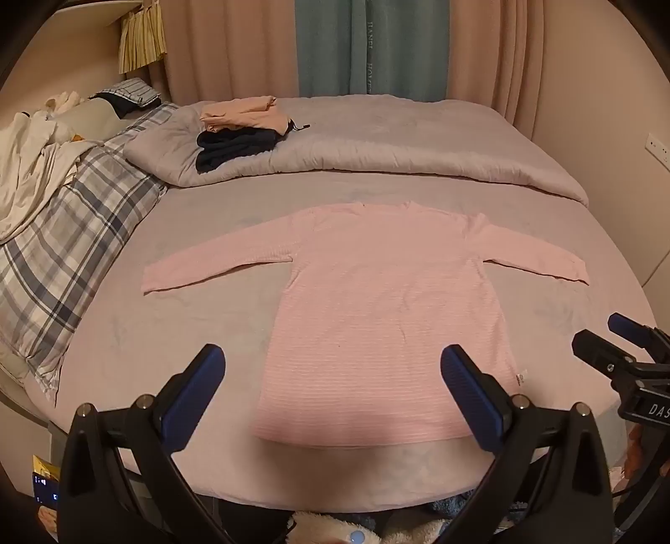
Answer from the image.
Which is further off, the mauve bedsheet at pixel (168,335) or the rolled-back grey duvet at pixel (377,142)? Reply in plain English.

Out of the mauve bedsheet at pixel (168,335) and the rolled-back grey duvet at pixel (377,142), the one further from the camera is the rolled-back grey duvet.

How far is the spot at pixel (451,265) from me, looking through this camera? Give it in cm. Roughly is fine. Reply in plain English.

The z-distance from the camera to the spot at pixel (451,265) is 39cm.

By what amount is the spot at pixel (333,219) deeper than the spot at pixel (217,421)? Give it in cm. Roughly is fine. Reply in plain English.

Depth-wise, the spot at pixel (333,219) exceeds the spot at pixel (217,421) by 22cm.

